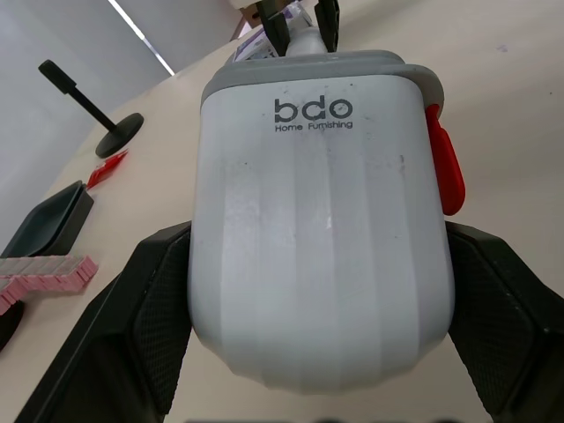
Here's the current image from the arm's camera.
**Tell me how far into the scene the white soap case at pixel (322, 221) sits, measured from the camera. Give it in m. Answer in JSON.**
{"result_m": 0.07}

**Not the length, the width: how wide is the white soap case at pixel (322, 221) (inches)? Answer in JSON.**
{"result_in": 2}

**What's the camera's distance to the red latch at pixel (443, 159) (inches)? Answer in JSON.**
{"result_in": 4}

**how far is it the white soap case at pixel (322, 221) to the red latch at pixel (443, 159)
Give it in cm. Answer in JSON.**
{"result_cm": 5}

